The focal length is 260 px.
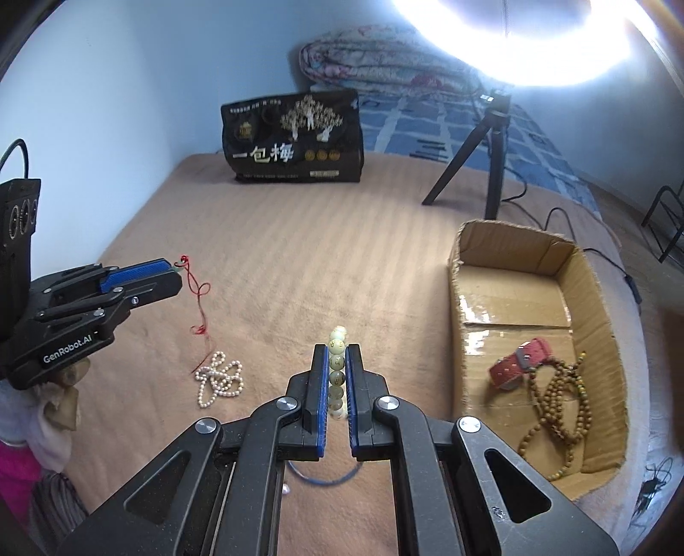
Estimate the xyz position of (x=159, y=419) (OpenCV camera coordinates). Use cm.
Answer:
(-18.8, 14.3, 20.4)

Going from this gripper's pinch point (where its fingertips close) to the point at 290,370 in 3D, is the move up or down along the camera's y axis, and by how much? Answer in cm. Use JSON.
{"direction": "down", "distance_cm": 4.3}

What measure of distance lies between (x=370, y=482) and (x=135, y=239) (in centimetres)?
52.7

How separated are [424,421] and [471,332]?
0.642ft

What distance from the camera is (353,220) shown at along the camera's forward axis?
349 mm

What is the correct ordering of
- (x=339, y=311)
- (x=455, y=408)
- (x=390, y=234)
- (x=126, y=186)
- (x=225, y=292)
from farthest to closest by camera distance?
1. (x=126, y=186)
2. (x=390, y=234)
3. (x=225, y=292)
4. (x=339, y=311)
5. (x=455, y=408)

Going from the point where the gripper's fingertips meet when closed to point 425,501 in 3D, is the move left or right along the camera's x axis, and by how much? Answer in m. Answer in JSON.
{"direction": "right", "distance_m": 0.017}

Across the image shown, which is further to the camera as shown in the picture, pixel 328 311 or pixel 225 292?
pixel 225 292

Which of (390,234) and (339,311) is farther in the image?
(390,234)

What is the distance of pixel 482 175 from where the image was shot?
0.40m

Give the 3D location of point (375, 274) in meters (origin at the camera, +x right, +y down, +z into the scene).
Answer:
(0.043, -0.011, 0.290)

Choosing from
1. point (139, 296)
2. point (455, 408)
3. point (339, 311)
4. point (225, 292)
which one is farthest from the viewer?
point (225, 292)

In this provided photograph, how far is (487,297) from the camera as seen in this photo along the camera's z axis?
0.812 feet

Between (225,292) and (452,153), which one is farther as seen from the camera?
(452,153)

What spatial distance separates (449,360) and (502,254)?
0.14 metres

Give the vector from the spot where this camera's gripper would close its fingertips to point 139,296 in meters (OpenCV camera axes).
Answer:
(-0.125, -0.029, 0.002)

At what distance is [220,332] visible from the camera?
0.863 feet

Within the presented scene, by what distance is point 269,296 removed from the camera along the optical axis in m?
0.28

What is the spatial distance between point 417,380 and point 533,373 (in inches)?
4.72

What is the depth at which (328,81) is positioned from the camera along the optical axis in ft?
2.67

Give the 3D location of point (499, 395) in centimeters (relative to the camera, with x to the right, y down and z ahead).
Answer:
(14.6, 10.0, 18.7)

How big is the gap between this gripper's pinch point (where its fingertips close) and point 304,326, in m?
0.13

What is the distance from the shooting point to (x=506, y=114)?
0.665ft

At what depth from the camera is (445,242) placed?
0.31 m

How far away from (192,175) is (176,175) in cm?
6.3

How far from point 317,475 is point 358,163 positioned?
1.320 feet

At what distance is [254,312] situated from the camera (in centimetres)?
27.4
